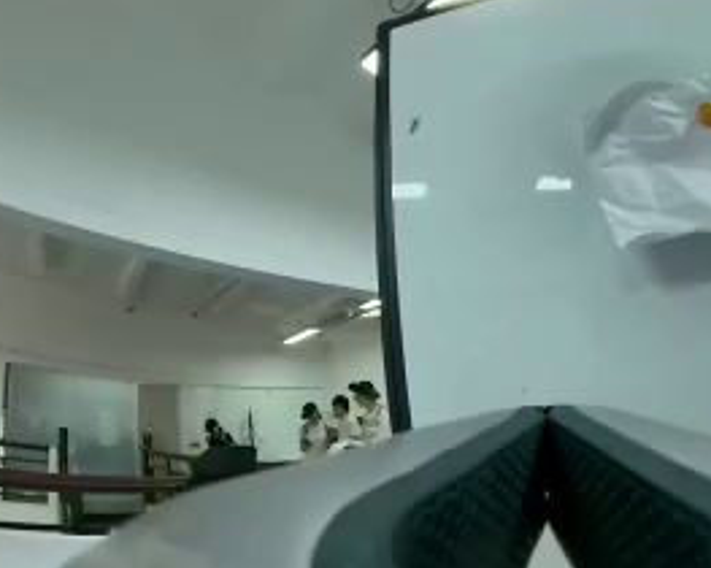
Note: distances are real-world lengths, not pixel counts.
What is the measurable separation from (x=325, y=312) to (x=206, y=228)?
2.030 m

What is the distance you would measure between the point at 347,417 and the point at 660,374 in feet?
12.783

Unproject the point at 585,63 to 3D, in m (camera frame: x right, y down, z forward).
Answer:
(0.243, -0.248, 0.360)

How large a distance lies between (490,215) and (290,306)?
426.1cm

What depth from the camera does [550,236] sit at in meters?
0.346

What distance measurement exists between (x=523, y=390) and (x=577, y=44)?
0.393m

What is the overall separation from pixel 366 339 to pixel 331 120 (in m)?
2.190

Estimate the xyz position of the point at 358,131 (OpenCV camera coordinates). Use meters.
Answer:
(-0.030, -1.257, 3.362)

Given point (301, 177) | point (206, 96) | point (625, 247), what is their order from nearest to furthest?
point (625, 247) → point (206, 96) → point (301, 177)

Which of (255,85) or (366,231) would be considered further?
(366,231)

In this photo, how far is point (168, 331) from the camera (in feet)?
15.412

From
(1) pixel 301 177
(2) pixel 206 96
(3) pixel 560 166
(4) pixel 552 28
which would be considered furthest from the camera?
(1) pixel 301 177

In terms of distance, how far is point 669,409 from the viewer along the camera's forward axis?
263 mm

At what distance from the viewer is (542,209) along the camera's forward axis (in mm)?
355

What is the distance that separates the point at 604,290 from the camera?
0.311 metres

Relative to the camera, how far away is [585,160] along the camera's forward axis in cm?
33.7

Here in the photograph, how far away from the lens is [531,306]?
0.343m

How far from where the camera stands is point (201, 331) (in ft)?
15.765

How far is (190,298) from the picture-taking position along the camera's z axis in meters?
4.785

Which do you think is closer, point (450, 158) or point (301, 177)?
point (450, 158)

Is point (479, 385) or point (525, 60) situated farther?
point (525, 60)

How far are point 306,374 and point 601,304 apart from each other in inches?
172.57

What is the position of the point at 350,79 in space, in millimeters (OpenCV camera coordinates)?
(-118, -1455, 2831)
